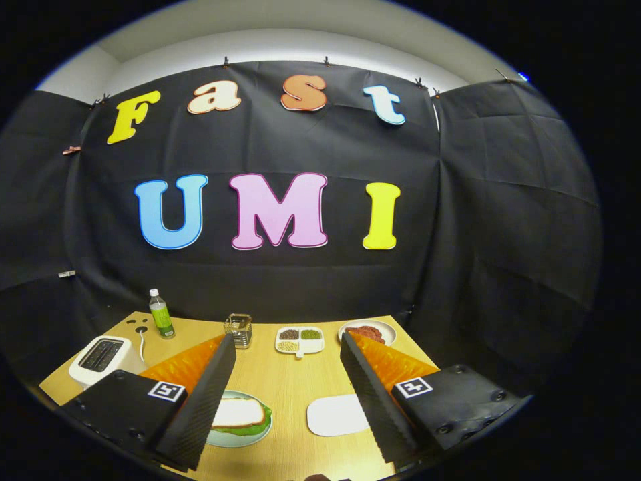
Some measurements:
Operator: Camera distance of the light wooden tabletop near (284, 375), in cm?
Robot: 48.0
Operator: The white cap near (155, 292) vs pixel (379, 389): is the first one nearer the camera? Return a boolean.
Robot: False
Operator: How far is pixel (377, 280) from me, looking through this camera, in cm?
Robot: 89.8
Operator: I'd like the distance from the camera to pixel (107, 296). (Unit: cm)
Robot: 63.9
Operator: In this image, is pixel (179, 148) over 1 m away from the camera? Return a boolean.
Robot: False
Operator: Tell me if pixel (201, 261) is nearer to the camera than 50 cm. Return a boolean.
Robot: False
